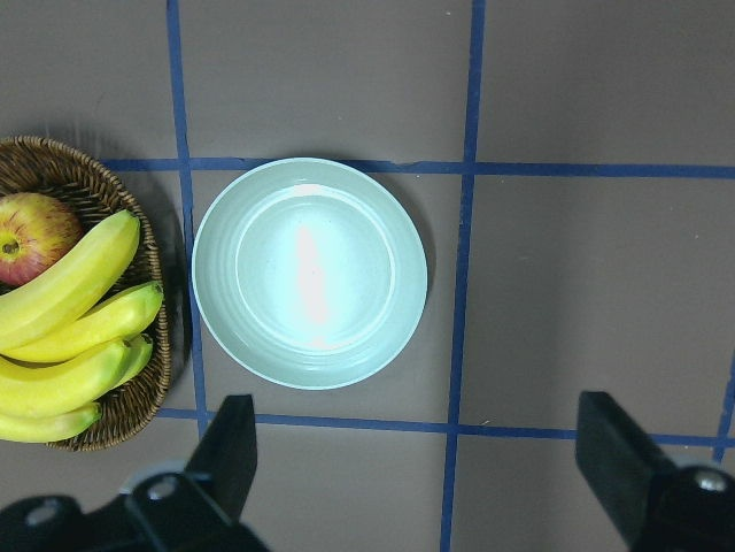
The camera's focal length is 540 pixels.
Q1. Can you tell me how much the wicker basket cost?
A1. I can't tell what the basket cost from a photo.

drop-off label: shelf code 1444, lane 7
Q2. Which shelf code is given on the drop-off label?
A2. The shelf code on the drop-off label is 1444.

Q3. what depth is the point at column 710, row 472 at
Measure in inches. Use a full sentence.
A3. The point at column 710, row 472 is at a depth of 3.9 inches.

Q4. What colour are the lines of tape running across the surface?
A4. The lines of tape are blue.

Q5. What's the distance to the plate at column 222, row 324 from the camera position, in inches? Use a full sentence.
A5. The scene depth at the plate at column 222, row 324 is 18.3 inches.

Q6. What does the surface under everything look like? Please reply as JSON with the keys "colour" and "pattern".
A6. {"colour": "grey", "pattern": "grid of lines"}

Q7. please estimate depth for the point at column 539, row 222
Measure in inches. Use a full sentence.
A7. The z-distance from the camera to the point at column 539, row 222 is 17.4 inches.

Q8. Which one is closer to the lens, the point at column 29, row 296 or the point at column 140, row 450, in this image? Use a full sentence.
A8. Of the point at column 29, row 296 and the point at column 140, row 450, nearest the camera position is the point at column 29, row 296.

